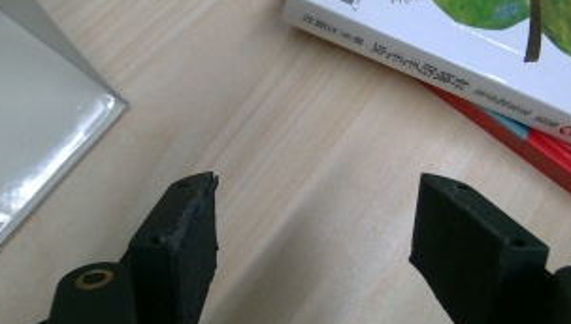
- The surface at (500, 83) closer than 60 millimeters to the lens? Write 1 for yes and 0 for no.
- 0
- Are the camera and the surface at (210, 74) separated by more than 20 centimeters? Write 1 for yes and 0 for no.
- 0
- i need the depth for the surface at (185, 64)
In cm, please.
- 16.1 centimeters
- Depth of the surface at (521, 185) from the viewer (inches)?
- 6.7 inches
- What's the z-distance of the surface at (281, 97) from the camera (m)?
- 0.163 meters
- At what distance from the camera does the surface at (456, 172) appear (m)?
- 0.166 meters
